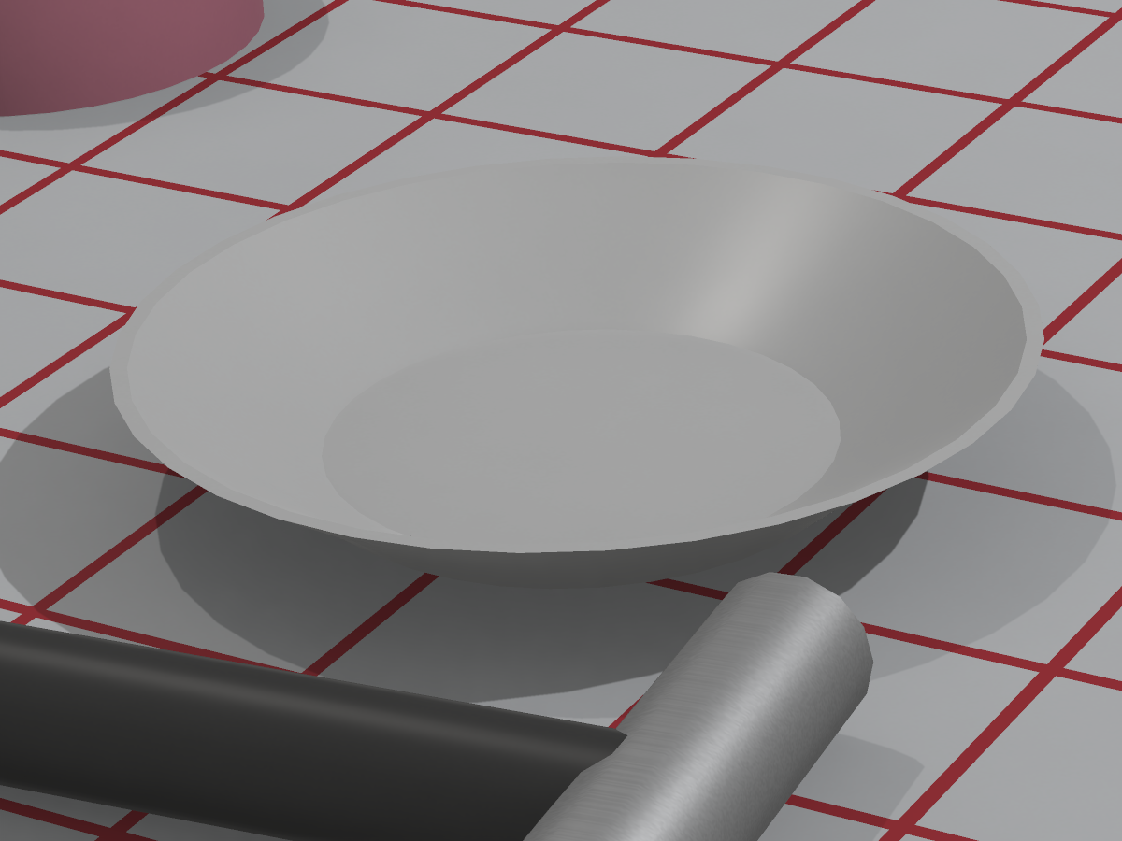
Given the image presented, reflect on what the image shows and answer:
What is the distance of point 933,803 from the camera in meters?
0.703

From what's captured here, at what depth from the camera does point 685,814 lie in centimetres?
66.0

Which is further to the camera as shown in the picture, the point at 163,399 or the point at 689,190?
the point at 689,190

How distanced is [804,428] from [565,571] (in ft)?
0.238

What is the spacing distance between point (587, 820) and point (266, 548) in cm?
15.1

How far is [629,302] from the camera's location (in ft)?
2.809

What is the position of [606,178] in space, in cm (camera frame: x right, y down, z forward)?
(0.9, -4.6, 87.1)

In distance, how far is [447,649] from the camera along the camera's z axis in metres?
0.754

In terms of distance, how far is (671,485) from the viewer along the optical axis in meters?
0.794

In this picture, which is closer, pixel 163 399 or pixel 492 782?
pixel 492 782

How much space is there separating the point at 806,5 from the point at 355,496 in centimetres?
25.2

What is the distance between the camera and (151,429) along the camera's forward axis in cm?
78.0

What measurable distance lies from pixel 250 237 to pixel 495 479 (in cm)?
8.1

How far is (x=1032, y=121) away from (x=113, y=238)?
0.188 m

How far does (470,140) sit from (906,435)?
18.5cm

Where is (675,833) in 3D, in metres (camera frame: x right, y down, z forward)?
(0.016, 0.058, 0.656)

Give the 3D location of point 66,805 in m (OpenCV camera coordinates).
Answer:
(-0.076, 0.059, 0.715)

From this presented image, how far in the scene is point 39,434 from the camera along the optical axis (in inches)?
32.80

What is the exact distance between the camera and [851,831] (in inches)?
27.43

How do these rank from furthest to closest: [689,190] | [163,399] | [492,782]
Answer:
1. [689,190]
2. [163,399]
3. [492,782]

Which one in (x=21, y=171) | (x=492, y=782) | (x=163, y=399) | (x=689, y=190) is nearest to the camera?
(x=492, y=782)

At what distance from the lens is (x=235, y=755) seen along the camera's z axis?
2.258 ft

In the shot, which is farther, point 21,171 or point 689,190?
point 21,171
